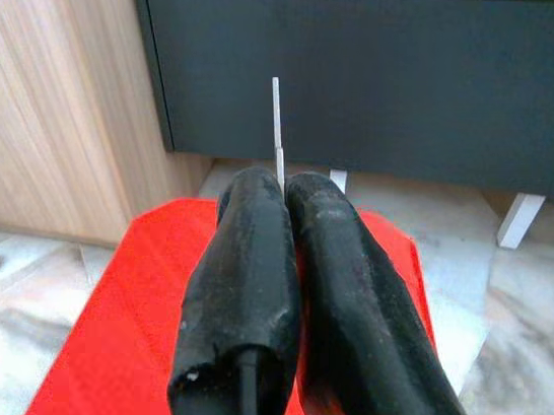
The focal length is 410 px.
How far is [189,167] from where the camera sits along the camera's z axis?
942 mm

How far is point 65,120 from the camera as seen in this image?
61.3 centimetres

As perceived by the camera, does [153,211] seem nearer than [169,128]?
Yes

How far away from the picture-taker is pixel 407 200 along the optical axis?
1.022 meters

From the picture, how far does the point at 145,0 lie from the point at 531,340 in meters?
0.878

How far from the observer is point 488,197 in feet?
3.367

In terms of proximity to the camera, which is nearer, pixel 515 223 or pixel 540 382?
pixel 540 382

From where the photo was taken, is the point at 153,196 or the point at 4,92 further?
the point at 153,196

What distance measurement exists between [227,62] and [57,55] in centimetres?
25.5

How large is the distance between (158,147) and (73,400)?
602 mm

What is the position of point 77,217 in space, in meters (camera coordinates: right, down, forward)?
(-0.385, 0.019, 0.770)

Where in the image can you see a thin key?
(276, 132)

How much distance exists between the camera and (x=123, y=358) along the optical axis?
0.256 m

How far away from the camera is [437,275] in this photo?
0.859 metres

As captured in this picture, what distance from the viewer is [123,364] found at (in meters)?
0.254

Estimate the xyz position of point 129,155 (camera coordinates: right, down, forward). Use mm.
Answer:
(-254, -89, 687)

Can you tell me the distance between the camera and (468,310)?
796 millimetres

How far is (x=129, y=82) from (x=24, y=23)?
0.549 ft
